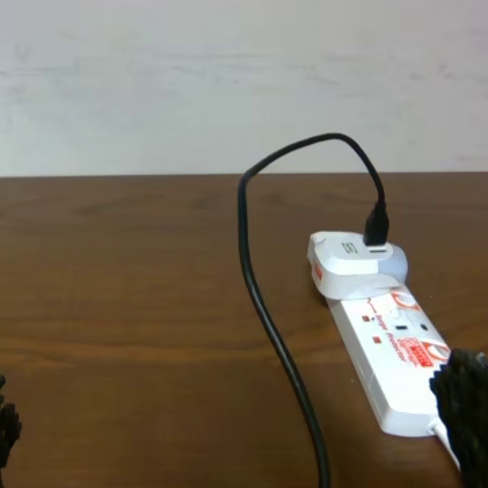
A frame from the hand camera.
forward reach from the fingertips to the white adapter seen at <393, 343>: 18cm.
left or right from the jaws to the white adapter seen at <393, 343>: Right.
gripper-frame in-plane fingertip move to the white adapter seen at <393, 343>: Right 13cm, then down 12cm.
